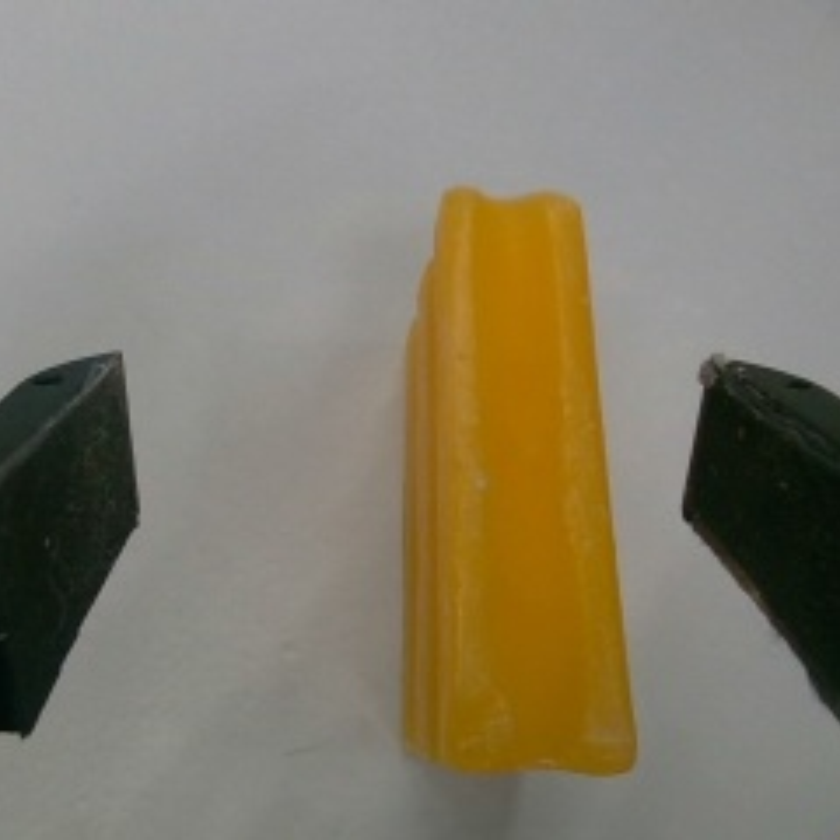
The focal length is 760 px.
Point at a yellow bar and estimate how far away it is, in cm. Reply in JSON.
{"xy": [516, 649], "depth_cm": 12.5}
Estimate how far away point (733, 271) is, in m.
0.232
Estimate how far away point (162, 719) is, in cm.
17.5
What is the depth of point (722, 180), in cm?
24.4
